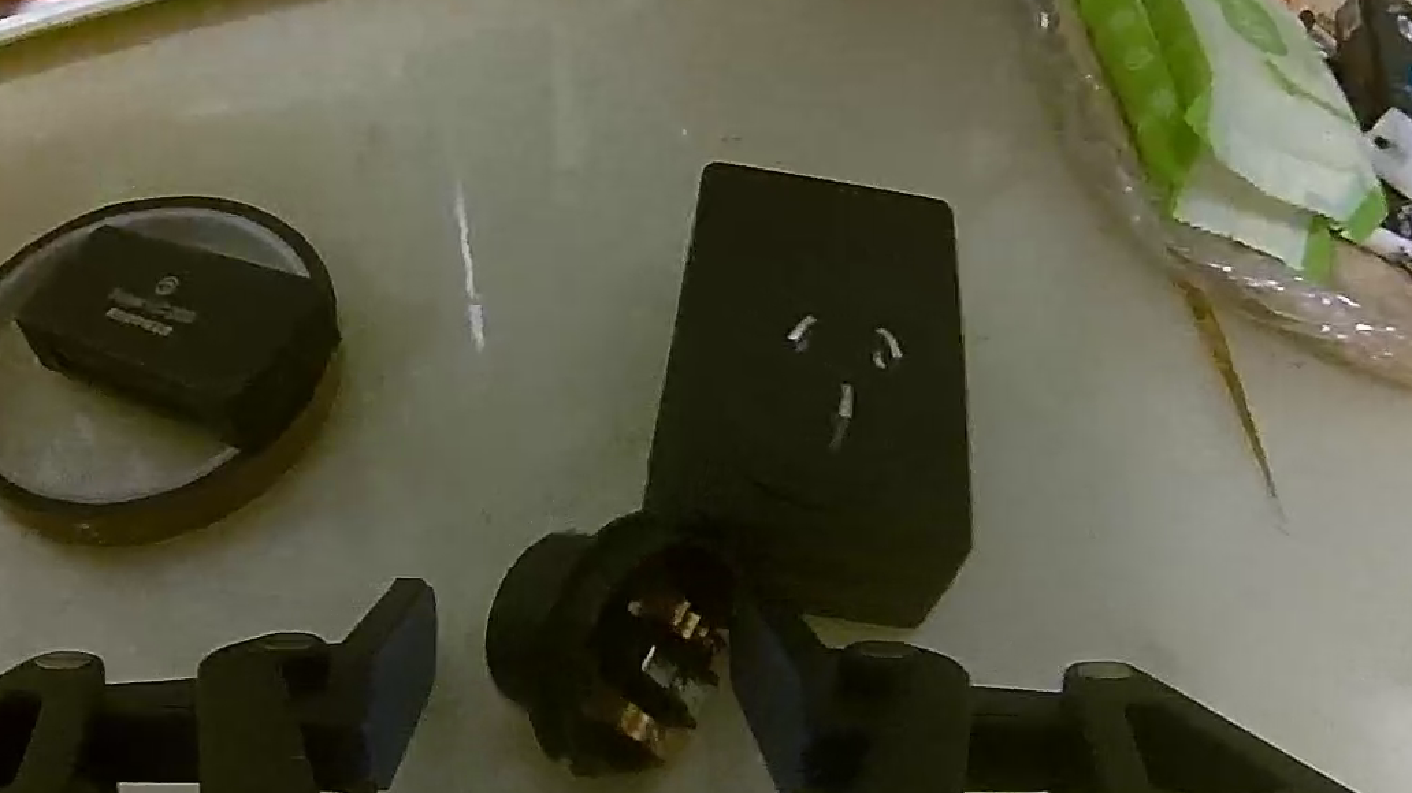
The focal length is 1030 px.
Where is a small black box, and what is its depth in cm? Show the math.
Position in the image: (814, 410)
Endpoints: (668, 371), (966, 421)
Span in pixels = √((966 - 668)² + (421 - 371)²) = 302 px
Actual span ≈ 5.2 cm
Distance from the camera = focal length · actual span / span in pixels = 1030 · 5.2 / 302 = 17.7 cm
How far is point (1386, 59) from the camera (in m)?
0.22
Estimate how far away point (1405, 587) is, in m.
0.17
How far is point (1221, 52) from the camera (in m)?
0.20
